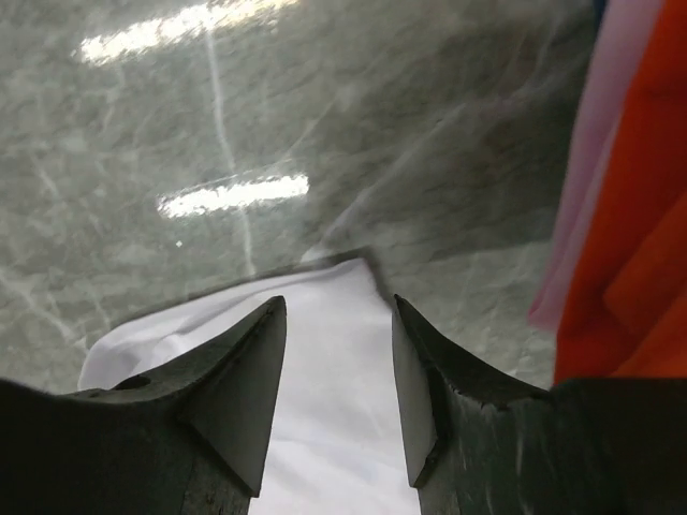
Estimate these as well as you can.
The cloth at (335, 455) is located 14.3cm from the end effector's fingertips.
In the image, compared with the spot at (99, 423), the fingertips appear higher.
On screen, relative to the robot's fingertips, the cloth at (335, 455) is lower.
